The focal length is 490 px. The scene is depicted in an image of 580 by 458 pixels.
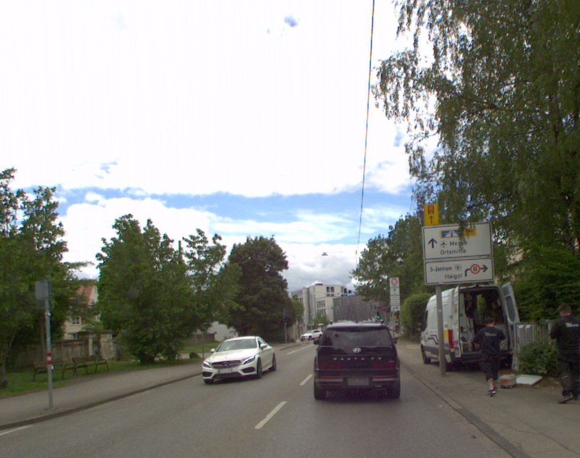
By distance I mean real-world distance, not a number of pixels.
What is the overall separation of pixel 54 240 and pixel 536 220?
1325 cm

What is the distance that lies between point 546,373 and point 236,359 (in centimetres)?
941

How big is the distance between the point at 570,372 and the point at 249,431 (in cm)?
587

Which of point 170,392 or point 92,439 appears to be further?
point 170,392

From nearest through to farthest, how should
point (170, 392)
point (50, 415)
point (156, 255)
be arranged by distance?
point (50, 415) < point (170, 392) < point (156, 255)

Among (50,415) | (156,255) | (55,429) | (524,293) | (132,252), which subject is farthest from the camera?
(156,255)

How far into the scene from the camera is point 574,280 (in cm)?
1063

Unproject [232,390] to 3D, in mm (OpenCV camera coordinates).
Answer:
(-1499, 4236, 12890)

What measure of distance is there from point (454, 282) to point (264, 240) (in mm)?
41135

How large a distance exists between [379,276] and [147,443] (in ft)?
161

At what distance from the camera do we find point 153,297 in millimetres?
24949

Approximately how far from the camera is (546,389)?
943cm

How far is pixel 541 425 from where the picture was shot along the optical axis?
20.6ft

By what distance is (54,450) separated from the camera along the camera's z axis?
6998 mm

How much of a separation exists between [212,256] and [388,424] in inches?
842

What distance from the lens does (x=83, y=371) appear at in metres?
23.0

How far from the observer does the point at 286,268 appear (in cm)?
5380

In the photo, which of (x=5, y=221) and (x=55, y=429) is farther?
(x=5, y=221)

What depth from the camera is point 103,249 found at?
24095 millimetres

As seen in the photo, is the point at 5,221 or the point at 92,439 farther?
the point at 5,221

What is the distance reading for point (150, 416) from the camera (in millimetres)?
9617

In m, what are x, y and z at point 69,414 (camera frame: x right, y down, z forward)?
(-4.94, 4.17, 11.32)

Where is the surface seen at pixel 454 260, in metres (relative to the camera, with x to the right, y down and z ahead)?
(5.60, 1.03, 16.23)
